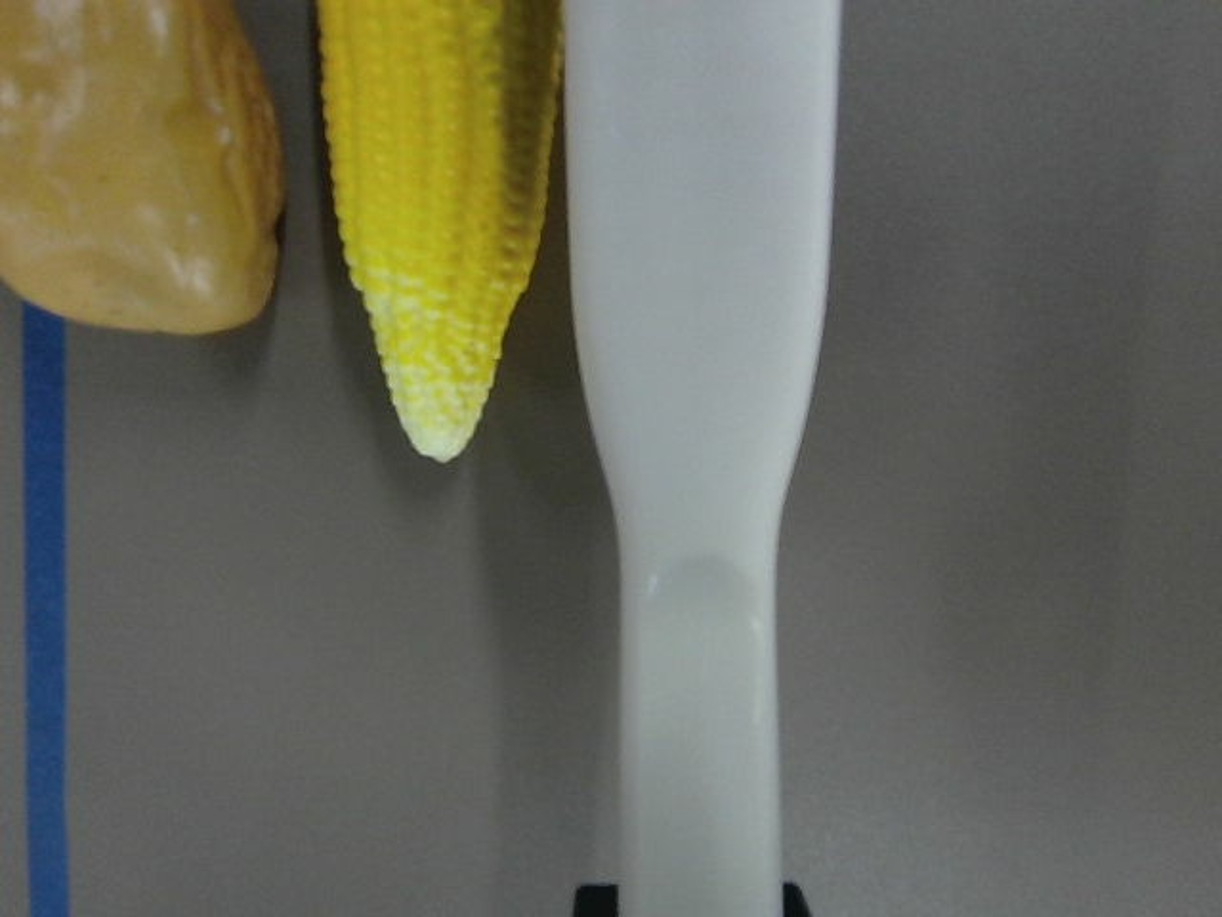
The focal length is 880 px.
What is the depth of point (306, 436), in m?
0.21
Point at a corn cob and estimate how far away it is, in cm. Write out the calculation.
Pixel: (440, 86)
Endpoints: (340, 231), (539, 231)
Span in the image = 539 - 340 = 199 px
Actual span ≈ 3.8 cm
Distance from the camera = focal length × actual span / span in the image = 880 × 3.8 / 199 = 16.8 cm
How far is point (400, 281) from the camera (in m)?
0.16
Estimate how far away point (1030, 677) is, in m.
0.21
